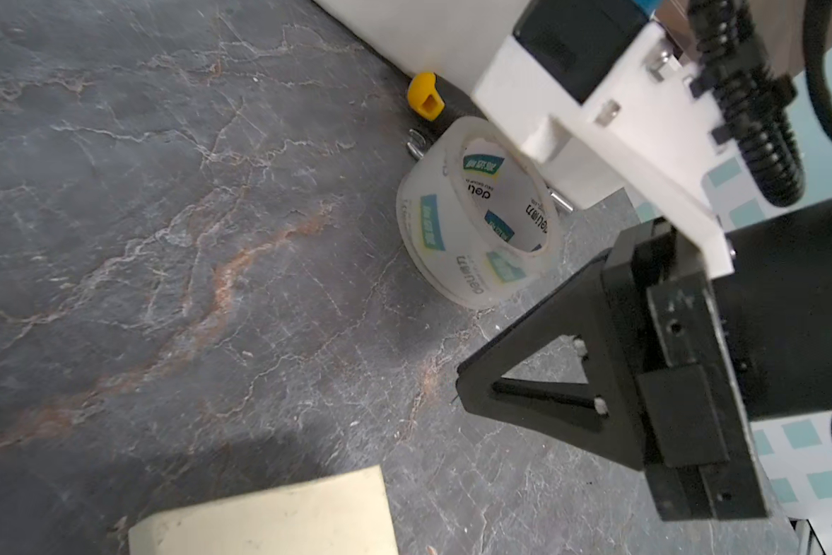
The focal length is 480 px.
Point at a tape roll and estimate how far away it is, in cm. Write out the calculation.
Position in the image: (483, 235)
Edges: (417, 162), (537, 276)
Size in the image = √((537 - 417)² + (276 - 162)²) = 166 px
Real size ≈ 9.6 cm
Depth = focal length × real size / size in the image = 480 × 9.6 / 166 = 27.8 cm
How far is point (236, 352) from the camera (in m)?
0.199
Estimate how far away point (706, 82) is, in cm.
13.8
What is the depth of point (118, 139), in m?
0.199
